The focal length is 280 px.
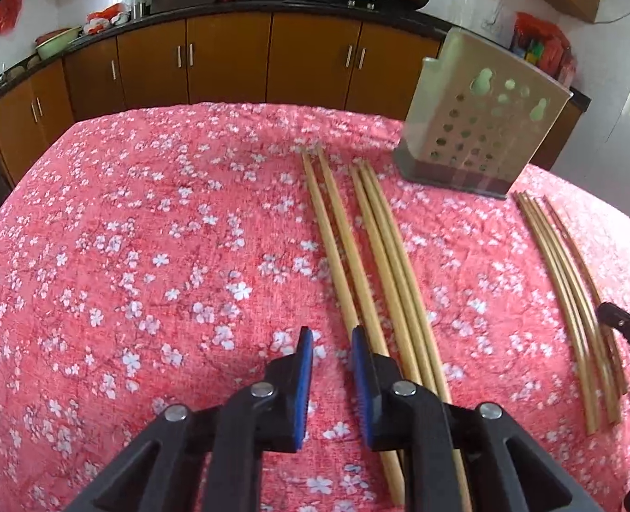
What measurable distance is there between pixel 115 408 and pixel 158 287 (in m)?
0.074

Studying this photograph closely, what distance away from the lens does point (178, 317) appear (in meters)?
0.137

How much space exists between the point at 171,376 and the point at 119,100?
157.5 centimetres

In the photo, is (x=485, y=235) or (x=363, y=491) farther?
(x=485, y=235)

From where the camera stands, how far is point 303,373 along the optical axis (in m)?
0.089

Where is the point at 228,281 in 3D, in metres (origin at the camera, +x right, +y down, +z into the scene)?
(-0.049, 0.014, 0.154)

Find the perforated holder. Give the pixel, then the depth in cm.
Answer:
[480,136], 19.8 cm

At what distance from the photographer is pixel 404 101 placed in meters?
1.209

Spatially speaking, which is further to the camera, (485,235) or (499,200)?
(499,200)

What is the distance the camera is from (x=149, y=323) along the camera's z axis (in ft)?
0.430

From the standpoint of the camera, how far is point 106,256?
6.05 inches

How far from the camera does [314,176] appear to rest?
0.219m

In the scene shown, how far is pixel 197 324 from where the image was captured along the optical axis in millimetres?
136

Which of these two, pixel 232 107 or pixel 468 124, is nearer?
pixel 468 124

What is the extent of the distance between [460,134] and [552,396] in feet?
0.705

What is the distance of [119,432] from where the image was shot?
3.60 inches

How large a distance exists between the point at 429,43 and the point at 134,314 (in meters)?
1.434

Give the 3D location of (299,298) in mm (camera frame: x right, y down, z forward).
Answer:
(-9, 23, 154)
